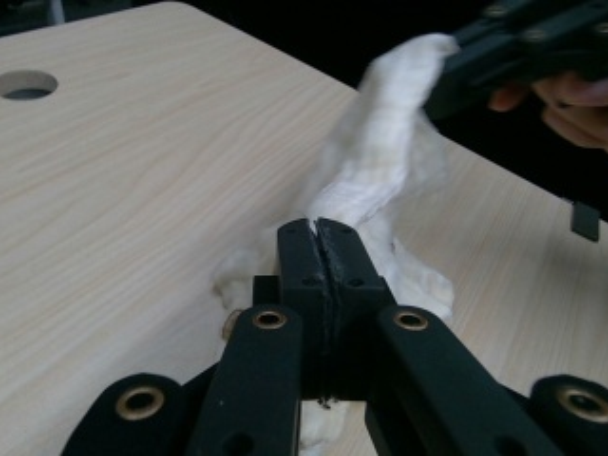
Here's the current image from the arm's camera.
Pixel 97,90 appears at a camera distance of 0.347 meters.
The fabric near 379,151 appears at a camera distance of 0.140 meters.
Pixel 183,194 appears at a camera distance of 0.286 meters.
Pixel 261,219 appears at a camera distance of 0.287 meters.
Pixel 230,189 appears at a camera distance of 0.301 meters.
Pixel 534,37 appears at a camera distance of 0.162 meters.
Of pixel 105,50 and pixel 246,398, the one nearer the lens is pixel 246,398.
